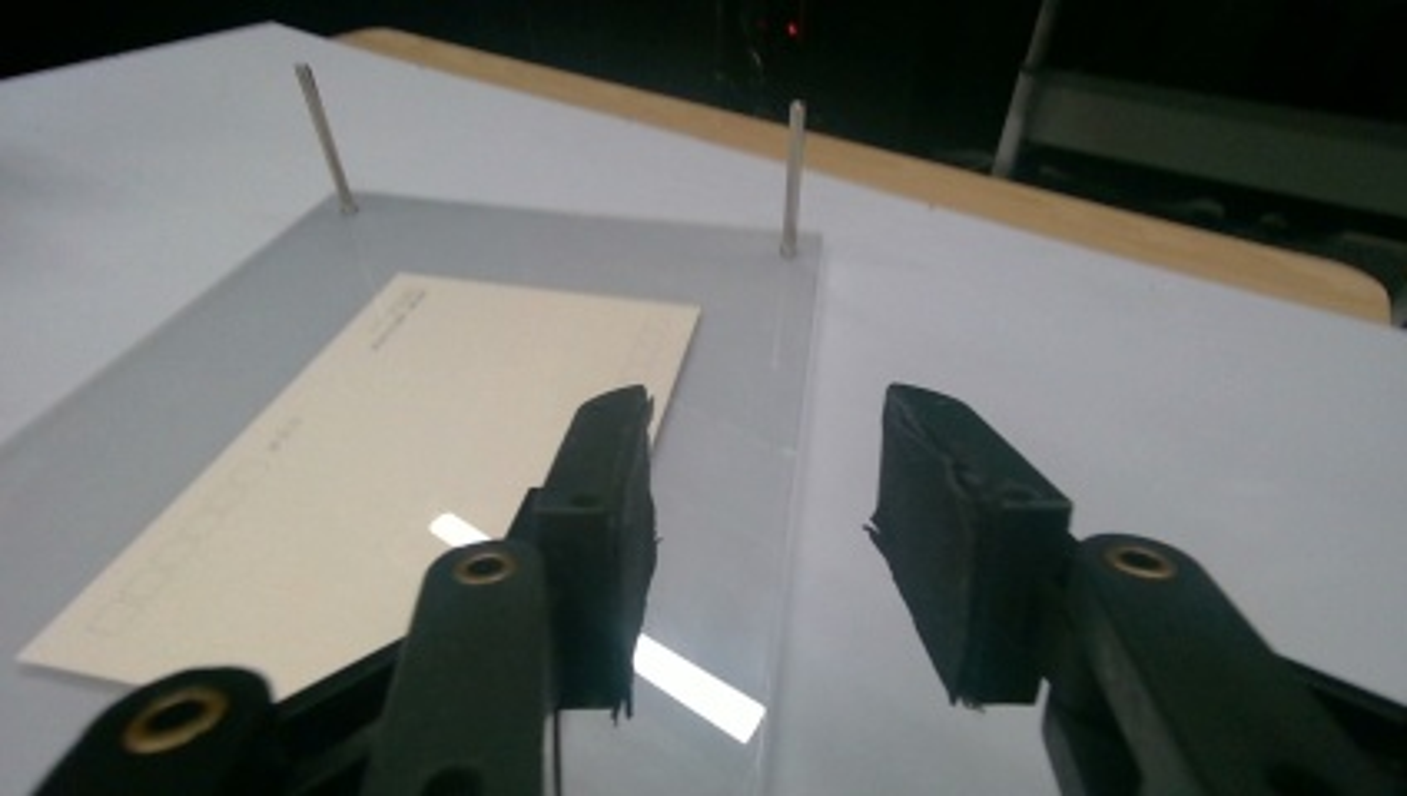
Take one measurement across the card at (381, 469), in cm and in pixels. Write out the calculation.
Physical size ≈ 19.2 cm
Endpoints: (127, 682), (588, 297)
Apparent size = √((588 - 127)² + (682 - 297)²) = 601 px
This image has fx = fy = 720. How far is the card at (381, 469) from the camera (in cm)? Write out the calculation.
Distance = focal length × physical size / apparent size = 720 × 19.2 / 601 = 23.0 cm
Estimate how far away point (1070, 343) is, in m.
0.287
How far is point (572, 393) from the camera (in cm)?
25.7
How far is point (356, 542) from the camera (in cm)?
20.5
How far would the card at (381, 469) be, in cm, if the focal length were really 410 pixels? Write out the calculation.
Distance = focal length × physical size / apparent size = 410 × 19.2 / 601 = 13.1 cm
